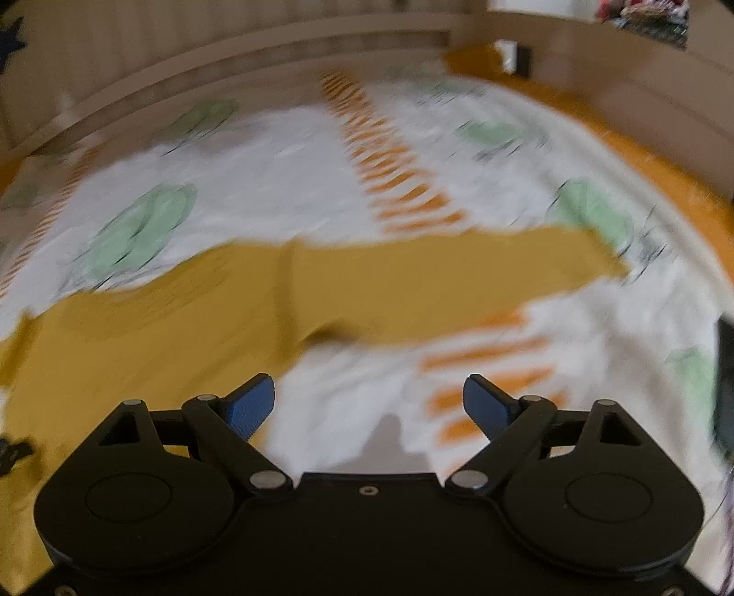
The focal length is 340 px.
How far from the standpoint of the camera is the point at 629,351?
218 mm

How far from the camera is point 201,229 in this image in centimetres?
41.1

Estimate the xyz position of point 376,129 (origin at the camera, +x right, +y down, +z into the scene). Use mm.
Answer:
(12, -321, 586)

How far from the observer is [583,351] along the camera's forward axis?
0.776ft

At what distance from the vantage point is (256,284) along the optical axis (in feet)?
1.034

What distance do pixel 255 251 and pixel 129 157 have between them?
73.8 cm

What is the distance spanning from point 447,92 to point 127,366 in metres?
0.793

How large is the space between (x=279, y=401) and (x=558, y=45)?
3.203 ft

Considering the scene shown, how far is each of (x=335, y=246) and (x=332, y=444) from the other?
7.89 inches

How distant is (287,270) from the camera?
0.321 meters

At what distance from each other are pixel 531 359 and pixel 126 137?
4.004ft

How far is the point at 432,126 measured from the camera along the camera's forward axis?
1.911 ft

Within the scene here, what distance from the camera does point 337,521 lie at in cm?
4.7

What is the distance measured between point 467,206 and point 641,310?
8.93 inches

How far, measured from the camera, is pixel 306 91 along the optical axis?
2.693ft

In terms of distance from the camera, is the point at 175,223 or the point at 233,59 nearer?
the point at 175,223

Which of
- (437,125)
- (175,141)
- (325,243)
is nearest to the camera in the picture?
(325,243)

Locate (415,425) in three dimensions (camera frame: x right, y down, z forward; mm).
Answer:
(30, 83, 217)

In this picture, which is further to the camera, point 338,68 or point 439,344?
point 338,68

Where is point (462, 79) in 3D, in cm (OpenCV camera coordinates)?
(24.8, -59.4, 75.5)

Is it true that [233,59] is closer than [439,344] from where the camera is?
No

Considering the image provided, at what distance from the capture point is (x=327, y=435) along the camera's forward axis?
220 mm

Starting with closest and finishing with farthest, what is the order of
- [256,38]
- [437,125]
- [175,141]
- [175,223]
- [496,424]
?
[496,424]
[175,223]
[437,125]
[175,141]
[256,38]
